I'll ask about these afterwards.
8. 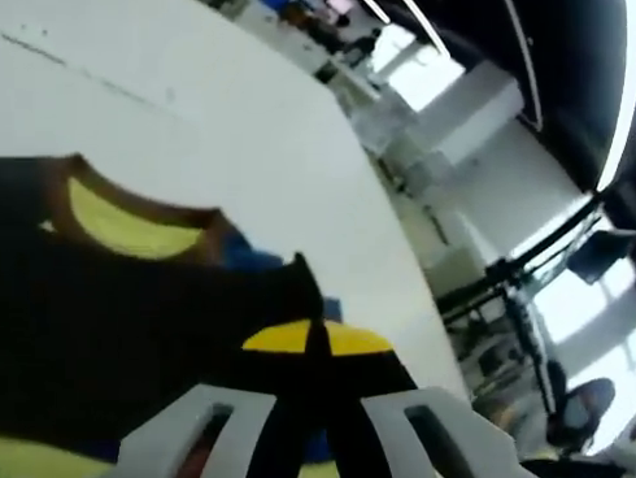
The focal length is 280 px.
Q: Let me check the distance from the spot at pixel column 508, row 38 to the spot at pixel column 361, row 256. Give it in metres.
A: approx. 4.127 meters
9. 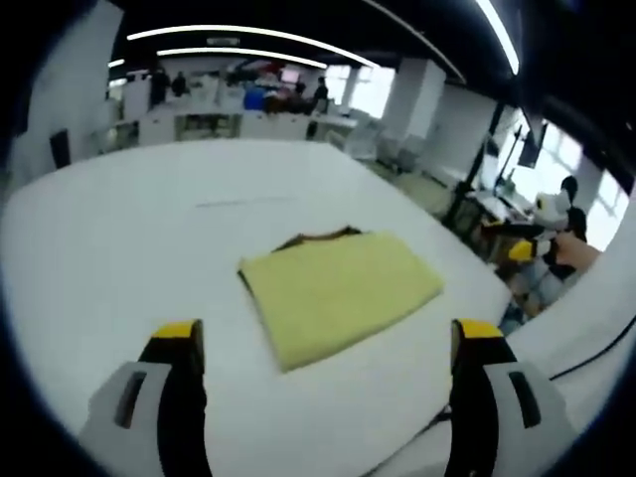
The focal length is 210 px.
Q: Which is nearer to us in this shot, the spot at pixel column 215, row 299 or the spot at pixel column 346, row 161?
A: the spot at pixel column 215, row 299
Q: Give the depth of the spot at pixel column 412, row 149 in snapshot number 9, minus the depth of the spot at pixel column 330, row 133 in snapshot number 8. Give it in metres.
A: 2.852 meters
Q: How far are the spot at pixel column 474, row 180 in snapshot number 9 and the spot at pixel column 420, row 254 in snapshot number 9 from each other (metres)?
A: approx. 0.538 meters
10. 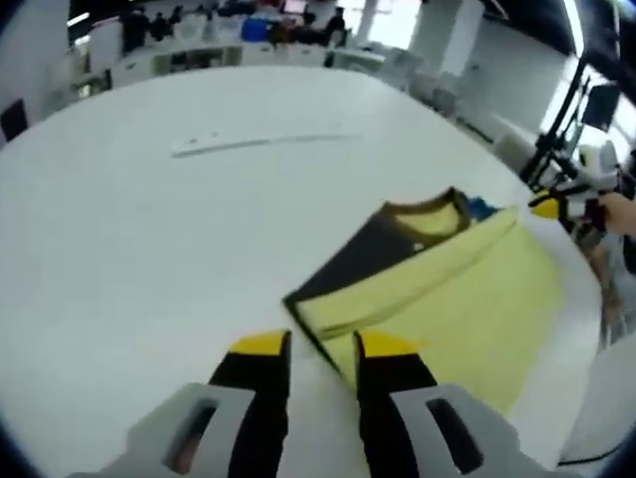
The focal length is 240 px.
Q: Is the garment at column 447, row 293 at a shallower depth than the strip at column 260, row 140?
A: yes
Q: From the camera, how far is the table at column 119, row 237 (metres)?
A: approx. 0.165 meters
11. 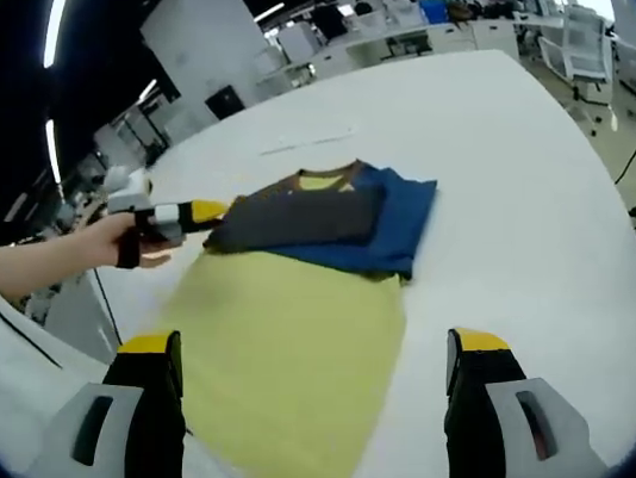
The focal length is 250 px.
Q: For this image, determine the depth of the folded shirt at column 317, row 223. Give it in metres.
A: approx. 0.345 meters
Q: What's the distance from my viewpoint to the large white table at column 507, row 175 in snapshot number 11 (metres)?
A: approx. 0.252 meters
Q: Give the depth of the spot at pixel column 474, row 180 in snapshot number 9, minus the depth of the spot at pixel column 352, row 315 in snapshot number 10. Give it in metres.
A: 0.573 meters
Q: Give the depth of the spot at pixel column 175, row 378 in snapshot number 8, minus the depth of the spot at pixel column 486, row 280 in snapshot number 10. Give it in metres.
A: -0.083 meters
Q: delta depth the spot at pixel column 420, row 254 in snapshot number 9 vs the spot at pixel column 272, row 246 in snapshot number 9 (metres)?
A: approx. 0.104 meters
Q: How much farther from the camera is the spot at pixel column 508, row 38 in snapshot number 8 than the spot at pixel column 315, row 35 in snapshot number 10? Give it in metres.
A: 0.560 meters
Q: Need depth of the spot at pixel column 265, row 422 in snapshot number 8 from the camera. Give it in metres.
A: approx. 0.055 meters
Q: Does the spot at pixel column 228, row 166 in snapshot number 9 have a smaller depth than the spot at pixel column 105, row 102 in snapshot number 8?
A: no
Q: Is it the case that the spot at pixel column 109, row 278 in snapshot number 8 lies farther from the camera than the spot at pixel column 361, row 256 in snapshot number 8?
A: no
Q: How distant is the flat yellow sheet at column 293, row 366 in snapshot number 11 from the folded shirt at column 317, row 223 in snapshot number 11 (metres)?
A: approx. 0.190 meters
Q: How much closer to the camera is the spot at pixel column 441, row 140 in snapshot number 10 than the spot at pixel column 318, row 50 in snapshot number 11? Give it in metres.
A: 1.614 meters
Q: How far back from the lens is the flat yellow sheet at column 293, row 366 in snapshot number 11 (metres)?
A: approx. 0.227 meters
